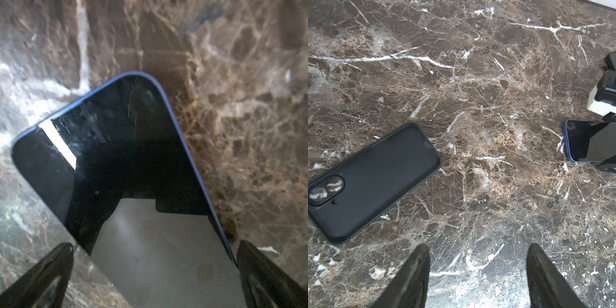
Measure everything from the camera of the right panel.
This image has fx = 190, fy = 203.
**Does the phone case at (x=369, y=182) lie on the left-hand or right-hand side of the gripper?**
left

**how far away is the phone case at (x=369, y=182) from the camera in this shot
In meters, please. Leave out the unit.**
0.229

